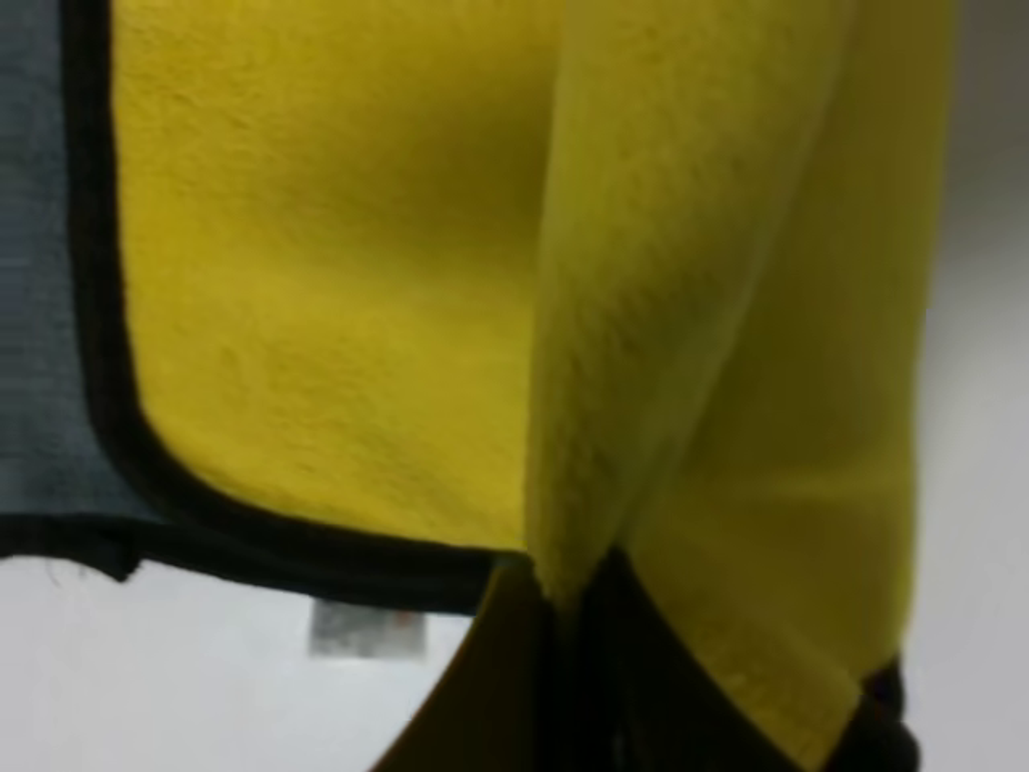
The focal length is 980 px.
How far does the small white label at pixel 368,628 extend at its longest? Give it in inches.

Around 1.0 in.

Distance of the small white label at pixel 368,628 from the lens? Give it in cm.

Around 20.9 cm.

